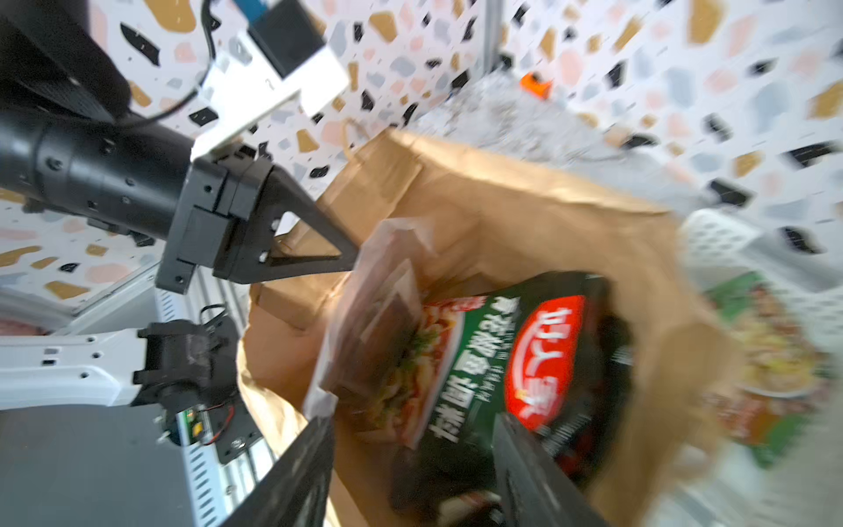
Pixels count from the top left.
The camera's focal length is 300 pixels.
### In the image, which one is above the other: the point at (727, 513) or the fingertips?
the fingertips

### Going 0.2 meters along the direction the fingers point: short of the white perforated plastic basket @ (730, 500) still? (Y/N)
N

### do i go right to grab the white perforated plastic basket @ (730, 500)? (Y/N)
Y

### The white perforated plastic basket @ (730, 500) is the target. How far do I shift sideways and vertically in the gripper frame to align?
right by 0.327 meters and down by 0.256 meters

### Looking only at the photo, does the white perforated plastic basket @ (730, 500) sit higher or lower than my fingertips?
lower

